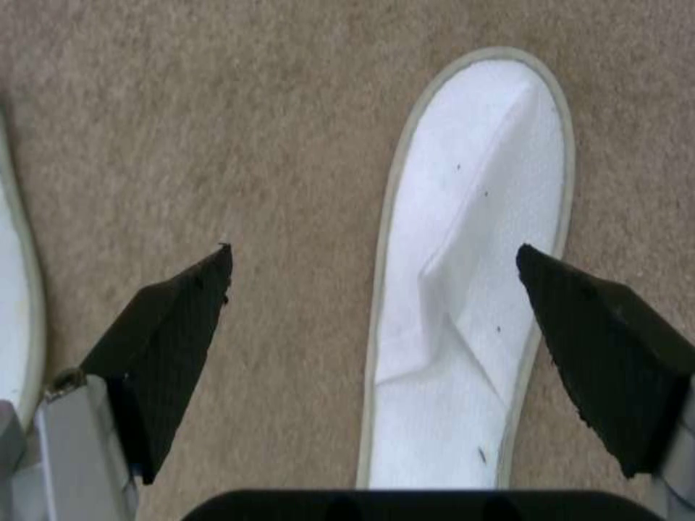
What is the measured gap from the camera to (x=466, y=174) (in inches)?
7.93

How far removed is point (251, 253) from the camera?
25.7 centimetres

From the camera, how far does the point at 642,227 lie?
215 millimetres

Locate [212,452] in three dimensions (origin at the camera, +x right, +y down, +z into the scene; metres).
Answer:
(-0.096, 0.104, 0.243)

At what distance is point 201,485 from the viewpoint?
0.241 metres

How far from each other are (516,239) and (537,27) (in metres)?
0.126

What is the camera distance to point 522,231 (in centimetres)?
20.4

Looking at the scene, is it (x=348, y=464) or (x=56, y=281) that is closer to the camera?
(x=348, y=464)

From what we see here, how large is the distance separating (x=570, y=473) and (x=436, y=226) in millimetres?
138

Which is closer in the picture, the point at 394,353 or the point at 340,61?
the point at 394,353

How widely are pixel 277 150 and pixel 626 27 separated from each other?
0.827 feet

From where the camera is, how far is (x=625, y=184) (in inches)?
8.68

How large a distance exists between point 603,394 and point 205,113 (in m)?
0.289

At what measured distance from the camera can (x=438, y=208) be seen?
201 mm

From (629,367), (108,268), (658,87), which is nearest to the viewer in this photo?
(629,367)

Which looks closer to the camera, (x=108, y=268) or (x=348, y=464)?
(x=348, y=464)

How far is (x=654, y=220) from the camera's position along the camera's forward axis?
0.705 feet

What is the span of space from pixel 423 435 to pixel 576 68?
21.2 cm

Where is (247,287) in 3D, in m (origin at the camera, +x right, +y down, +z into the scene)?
(-0.074, 0.016, 0.254)

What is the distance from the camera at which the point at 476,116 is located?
0.205m

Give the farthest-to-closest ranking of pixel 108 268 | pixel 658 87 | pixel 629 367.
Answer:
1. pixel 108 268
2. pixel 658 87
3. pixel 629 367

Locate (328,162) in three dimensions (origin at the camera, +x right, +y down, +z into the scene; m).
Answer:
(-0.015, -0.053, 0.256)

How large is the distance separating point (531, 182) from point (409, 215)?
74 mm
